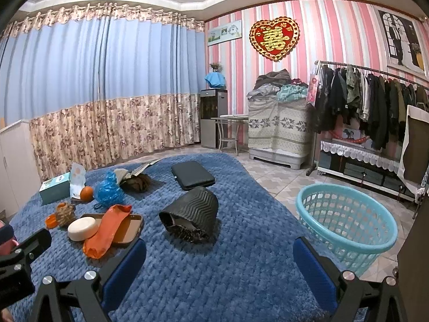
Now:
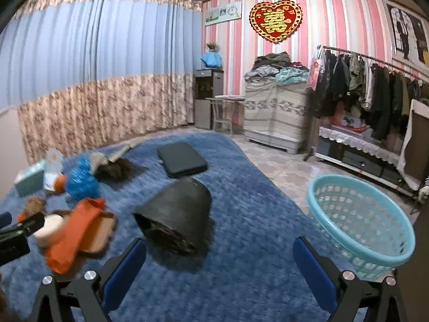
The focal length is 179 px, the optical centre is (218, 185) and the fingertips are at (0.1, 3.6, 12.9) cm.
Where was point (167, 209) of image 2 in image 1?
[187, 208]
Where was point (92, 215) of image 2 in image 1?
[122, 216]
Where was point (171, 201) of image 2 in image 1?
[189, 203]
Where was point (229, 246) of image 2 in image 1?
[231, 237]
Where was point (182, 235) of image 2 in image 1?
[198, 226]
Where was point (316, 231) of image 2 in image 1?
[301, 226]
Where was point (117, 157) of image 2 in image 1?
[139, 172]
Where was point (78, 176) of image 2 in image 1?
[107, 186]
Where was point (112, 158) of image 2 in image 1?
[135, 173]
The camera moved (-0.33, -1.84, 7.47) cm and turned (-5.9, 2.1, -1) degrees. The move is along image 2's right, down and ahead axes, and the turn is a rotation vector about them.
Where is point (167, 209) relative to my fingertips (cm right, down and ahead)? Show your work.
Match in image 1: (187, 208)
Lens distortion: small
With the camera's turn undone = (187, 208) rotated by (5.9, -2.1, 1) degrees = (180, 189)
Shift in y = 189 − 209 = -20 px
Pixels from centre = 189 − 185 = 4 px
Depth = (focal length × move down − pixels from centre × move ahead) ÷ shift = (179 × (-1.84) − 4 × 7.47) ÷ (-20) = (-329.36 − 29.88) ÷ (-20) = -359.24 ÷ (-20) = 18.0 cm
Right of the camera ≈ -5.3 cm
Down from the camera ≈ 2.5 cm
Offset = (right, down, depth) − fingertips = (-5.3, 2.5, 18.0) − (0.1, 3.6, 12.9) = (-5.4, -1.1, 5.1) cm
Between the fingers? no
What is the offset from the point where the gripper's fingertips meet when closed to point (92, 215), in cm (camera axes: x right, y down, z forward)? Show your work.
Match in image 1: (122, 216)
Lens distortion: too large to triangulate
Depth ≈ 19.8 cm
Right of the camera ≈ -17.4 cm
Down from the camera ≈ 4.1 cm
Offset = (right, down, depth) − fingertips = (-17.4, 4.1, 19.8) − (0.1, 3.6, 12.9) = (-17.5, 0.5, 6.9) cm
Between the fingers? no
